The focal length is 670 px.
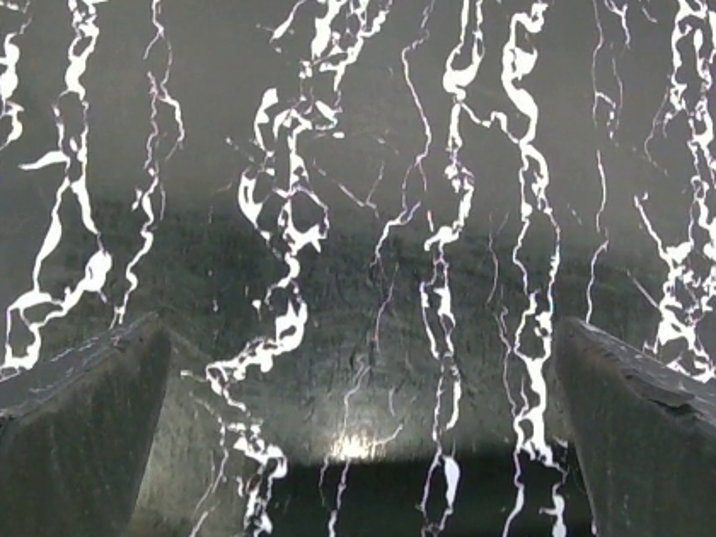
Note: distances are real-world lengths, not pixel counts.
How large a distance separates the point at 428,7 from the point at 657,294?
23.5 cm

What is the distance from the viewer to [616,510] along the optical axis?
4.58 inches

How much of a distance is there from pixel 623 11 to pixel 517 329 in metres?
0.235

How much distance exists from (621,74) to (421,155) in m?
0.157

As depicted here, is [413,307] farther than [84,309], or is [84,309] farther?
[413,307]

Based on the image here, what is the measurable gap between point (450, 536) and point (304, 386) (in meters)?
0.119

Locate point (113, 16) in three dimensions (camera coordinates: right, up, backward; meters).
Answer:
(-0.137, 0.141, -0.369)

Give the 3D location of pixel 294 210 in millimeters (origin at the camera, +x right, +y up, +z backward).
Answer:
(-36, 33, -379)

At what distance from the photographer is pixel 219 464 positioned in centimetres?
35.5

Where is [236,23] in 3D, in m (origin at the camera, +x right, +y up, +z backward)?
(-0.071, 0.143, -0.384)

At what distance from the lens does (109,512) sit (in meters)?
0.117

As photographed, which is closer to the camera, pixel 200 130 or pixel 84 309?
pixel 84 309

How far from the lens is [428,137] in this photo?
40.2 cm

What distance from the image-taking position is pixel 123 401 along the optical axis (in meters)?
0.121

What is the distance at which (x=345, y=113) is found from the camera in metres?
0.392

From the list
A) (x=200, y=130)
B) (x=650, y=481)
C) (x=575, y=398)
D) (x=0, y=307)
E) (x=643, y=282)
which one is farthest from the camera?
(x=643, y=282)

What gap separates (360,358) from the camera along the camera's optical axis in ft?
1.240

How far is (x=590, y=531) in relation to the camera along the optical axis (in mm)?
396

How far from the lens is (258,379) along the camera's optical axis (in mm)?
364

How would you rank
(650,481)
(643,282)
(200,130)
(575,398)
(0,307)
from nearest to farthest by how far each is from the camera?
(650,481), (575,398), (0,307), (200,130), (643,282)

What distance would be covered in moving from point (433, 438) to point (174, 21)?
0.281m

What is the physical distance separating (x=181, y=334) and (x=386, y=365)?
0.114 m

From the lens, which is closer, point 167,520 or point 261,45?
point 167,520
